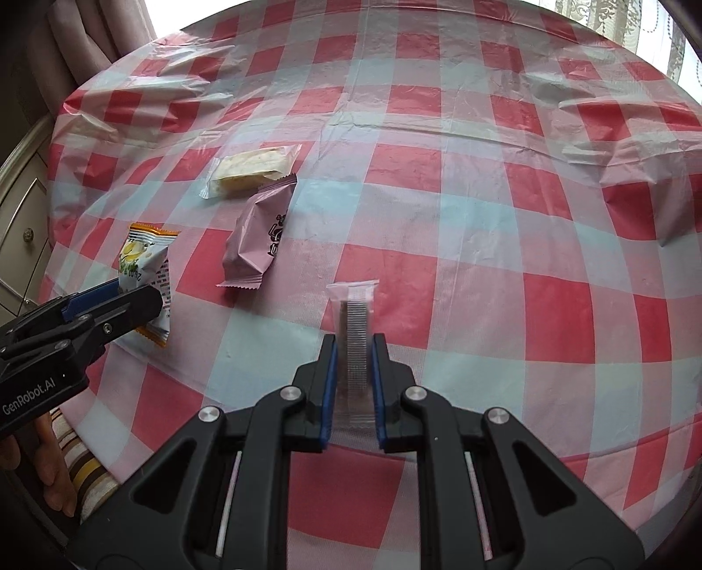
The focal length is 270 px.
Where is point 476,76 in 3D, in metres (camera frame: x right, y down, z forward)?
(0.141, -0.228, 0.229)

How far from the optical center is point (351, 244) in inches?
6.40

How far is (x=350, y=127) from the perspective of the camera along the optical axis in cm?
22.8

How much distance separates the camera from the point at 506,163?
0.19 metres

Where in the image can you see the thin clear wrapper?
[355,346]

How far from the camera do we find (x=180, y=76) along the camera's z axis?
0.28 metres

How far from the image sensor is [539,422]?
0.327 feet

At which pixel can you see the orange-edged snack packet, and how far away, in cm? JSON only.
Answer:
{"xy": [146, 259], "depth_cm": 11.4}

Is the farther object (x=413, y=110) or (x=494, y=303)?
(x=413, y=110)

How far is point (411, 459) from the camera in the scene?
102mm

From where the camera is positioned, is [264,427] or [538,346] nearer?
[264,427]

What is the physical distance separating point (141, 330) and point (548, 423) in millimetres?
232

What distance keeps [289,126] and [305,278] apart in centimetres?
18.1

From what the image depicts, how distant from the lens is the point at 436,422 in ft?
0.22

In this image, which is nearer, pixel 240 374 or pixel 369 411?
pixel 369 411

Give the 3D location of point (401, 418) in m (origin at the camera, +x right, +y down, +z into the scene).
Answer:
(0.014, 0.045, 0.074)

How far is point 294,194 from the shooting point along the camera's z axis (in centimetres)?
19.0

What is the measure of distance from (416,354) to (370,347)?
1.08 inches

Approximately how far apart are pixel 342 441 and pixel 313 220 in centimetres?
13.3
